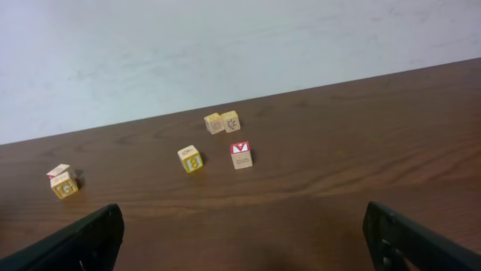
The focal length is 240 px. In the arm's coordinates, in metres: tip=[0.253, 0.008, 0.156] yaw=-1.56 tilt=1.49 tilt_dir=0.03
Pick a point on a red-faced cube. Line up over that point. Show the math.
Red-faced cube: at (239, 147)
Spot straight below the gripper: below the picture
Offset right in the picture ≈ -0.029 m
Offset up in the picture ≈ 0.254 m
Picture right, in the arm's axes = (cos(yaw), sin(yaw)) = (cos(-1.56), sin(-1.56)) = (0.011, -1.000)
Picture up, in the arm's axes = (-sin(yaw), cos(yaw)) = (1.000, 0.011)
Move = offset right × picture right + offset up × picture up = -0.029 × (0.011, -1.000) + 0.254 × (1.000, 0.011) = (0.254, 0.032) m
New position = tip + move = (0.253, 0.008) + (0.254, 0.032) = (0.507, 0.040) m
Distance to move = √(0.254² + 0.032²) = 0.256 m
Lined up already (within 0.02 m)? 0.256 ≥ 0.02, so no
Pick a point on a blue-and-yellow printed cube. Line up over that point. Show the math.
Blue-and-yellow printed cube: at (189, 155)
Spot straight below the gripper: below the picture
Offset right in the picture ≈ -0.111 m
Offset up in the picture ≈ 0.260 m
Picture right, in the arm's axes = (cos(yaw), sin(yaw)) = (cos(-1.56), sin(-1.56)) = (0.011, -1.000)
Picture up, in the arm's axes = (-sin(yaw), cos(yaw)) = (1.000, 0.011)
Move = offset right × picture right + offset up × picture up = -0.111 × (0.011, -1.000) + 0.260 × (1.000, 0.011) = (0.259, 0.114) m
New position = tip + move = (0.253, 0.008) + (0.259, 0.114) = (0.512, 0.122) m
Distance to move = √(0.259² + 0.114²) = 0.283 m
Lined up already (within 0.02 m)? 0.283 ≥ 0.02, so no
